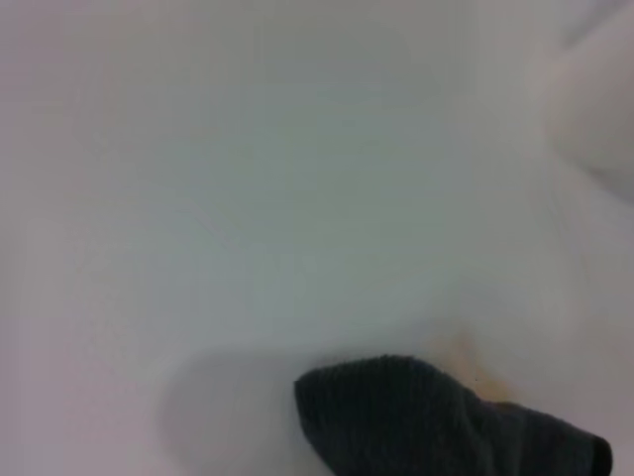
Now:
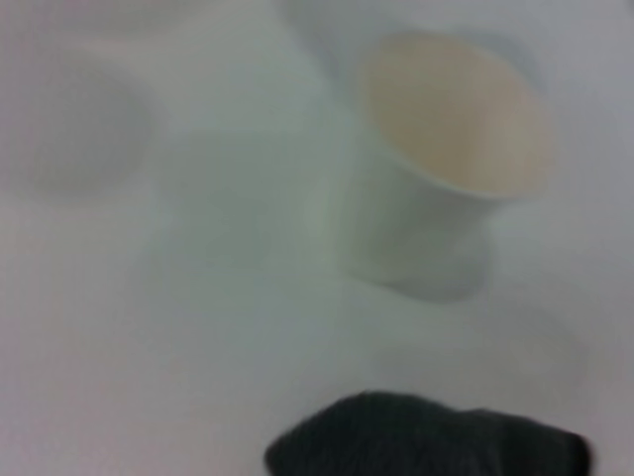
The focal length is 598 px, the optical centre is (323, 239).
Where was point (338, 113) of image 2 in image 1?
out of view
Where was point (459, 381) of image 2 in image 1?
[594, 278]
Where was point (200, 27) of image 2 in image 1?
out of view
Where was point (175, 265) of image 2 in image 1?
[388, 80]
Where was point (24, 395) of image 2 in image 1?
[244, 154]
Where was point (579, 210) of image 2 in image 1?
out of view
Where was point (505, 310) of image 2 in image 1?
out of view
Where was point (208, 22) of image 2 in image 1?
out of view
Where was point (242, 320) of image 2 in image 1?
[432, 155]
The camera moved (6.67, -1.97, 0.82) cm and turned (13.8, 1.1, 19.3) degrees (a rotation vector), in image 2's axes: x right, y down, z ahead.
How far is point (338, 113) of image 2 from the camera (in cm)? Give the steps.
Same point in image 1: out of view, so can't triangulate
Estimated depth ≈ 30.8 cm
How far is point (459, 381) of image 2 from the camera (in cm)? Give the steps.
Same point in image 1: (594, 278)
Lens distortion: small
With the camera's turn undone = (594, 278) rotated by (-13.8, -1.1, -19.3) degrees = (609, 330)
Shift in x = 609 − 459 = 150 px
Pixels from centre = 609 − 323 = 286 px
Depth = (focal length × move right − pixels from centre × move ahead) / shift = (598 × 6.67 − 286 × 0.82) / 150 = (3988.66 − 234.52) / 150 = 3754.14 / 150 = 25.0 cm
